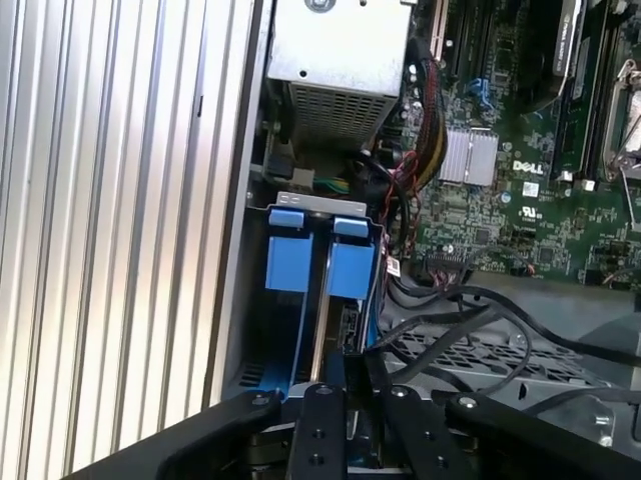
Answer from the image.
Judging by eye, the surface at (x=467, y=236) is 33.4 cm from the camera.
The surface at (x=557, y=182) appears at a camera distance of 33.5 cm.
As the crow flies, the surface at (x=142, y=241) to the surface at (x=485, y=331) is 30.7 cm.
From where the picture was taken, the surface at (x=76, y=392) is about 33.4 cm away.
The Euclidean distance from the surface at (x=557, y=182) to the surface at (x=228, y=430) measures 34.4 cm.
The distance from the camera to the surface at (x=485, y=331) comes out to 34.8 cm.
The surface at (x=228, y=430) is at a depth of 9.2 cm.
